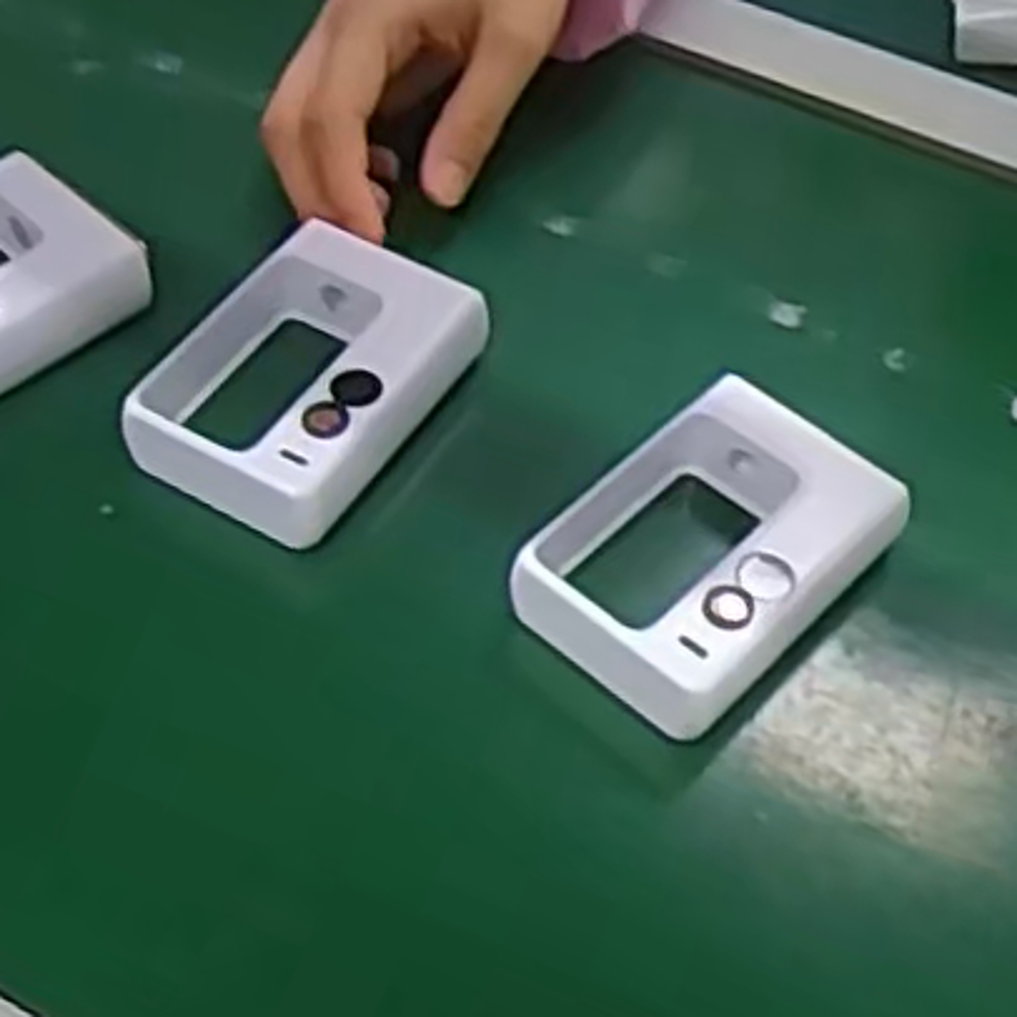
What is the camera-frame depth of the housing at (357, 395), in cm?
47.0
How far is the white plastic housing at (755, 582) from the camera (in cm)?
43.5
